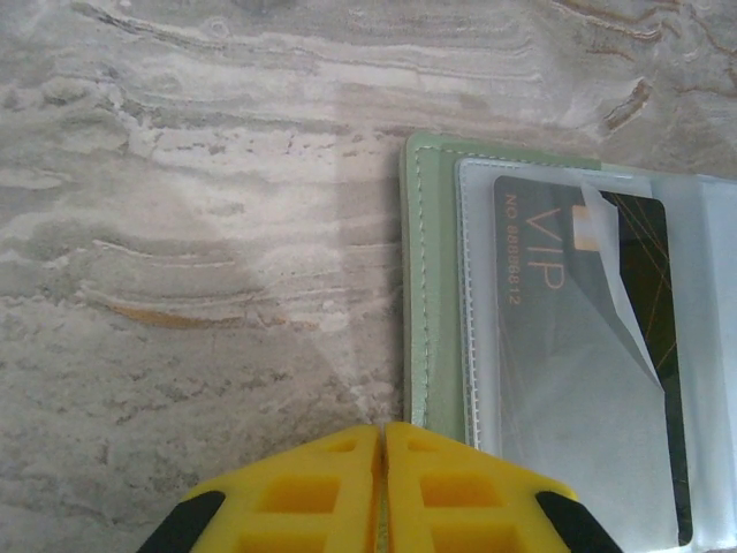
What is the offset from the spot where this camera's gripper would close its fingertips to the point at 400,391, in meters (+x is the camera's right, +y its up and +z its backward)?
(0.004, 0.010, -0.005)

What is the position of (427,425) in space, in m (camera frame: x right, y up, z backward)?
(0.011, -0.031, -0.093)

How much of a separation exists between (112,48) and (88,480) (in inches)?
3.09

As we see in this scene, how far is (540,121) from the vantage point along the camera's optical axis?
12.0 centimetres

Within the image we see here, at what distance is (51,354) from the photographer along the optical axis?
0.251 ft

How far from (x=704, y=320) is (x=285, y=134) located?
11.6 cm

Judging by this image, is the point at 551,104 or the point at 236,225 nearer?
the point at 236,225

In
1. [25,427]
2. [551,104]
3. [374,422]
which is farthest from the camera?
[551,104]

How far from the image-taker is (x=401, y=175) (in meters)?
0.100

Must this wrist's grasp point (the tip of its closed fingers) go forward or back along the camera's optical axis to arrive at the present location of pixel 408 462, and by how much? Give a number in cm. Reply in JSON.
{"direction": "back", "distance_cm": 2.2}

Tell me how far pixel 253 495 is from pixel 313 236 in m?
0.051

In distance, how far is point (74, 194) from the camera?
80 millimetres

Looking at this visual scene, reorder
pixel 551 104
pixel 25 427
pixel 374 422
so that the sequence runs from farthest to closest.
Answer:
pixel 551 104 > pixel 374 422 > pixel 25 427

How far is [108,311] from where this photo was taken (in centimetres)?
8.0

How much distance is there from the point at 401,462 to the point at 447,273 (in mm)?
41

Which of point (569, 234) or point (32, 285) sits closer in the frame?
point (32, 285)

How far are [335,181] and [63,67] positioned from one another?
0.054m

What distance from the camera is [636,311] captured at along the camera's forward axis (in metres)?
0.110

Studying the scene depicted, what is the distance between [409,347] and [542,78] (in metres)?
0.083

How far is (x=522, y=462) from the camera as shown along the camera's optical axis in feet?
0.316

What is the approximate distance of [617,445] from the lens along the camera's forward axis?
10.4 cm

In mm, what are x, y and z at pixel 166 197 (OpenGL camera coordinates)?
(-40, 15, -86)

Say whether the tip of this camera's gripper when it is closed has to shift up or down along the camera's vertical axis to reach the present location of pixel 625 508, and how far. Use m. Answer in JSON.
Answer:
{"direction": "down", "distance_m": 0.018}

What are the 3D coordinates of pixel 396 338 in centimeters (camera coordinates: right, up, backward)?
(0.5, -1.3, -9.9)

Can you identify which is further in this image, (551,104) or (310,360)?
(551,104)

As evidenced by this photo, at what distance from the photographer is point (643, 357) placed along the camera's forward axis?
10.9 centimetres

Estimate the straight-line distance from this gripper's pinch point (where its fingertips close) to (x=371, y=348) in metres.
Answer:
0.020
